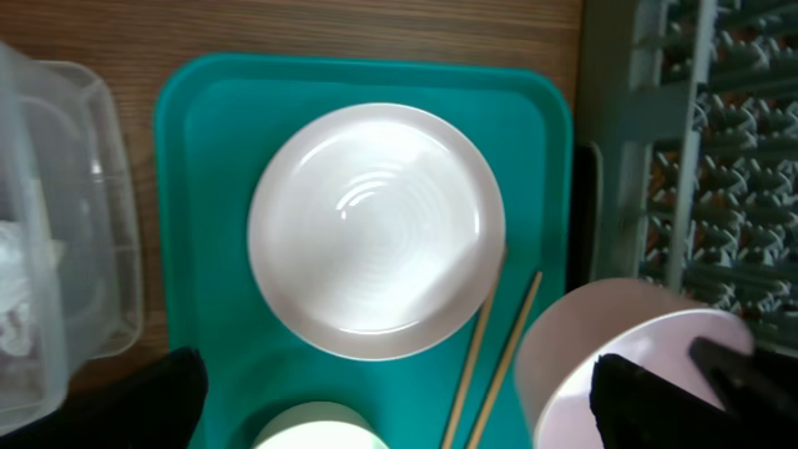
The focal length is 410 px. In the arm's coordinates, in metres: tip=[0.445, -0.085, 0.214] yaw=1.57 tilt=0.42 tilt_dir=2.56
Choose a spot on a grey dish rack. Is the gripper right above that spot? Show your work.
Grey dish rack: at (688, 92)
Spot straight below the gripper: (330, 241)
Gap right in the image ≈ 0.211 m
Gap up in the image ≈ 0.100 m
Image right, in the arm's axes = (cos(yaw), sin(yaw)) = (cos(1.57), sin(1.57)) = (0.001, 1.000)
Image up, in the arm's axes = (-sin(yaw), cos(yaw)) = (-1.000, 0.001)
Move = gap right × image right + gap up × image up = 0.211 × (0.001, 1.000) + 0.100 × (-1.000, 0.001) = (-0.100, 0.211) m
Target = tip + move = (0.445, -0.085) + (-0.100, 0.211) = (0.345, 0.126) m
Length of the move = √((-0.100)² + 0.211²) = 0.233 m
Lined up (within 0.02 m)? 0.233 ≥ 0.02, so no
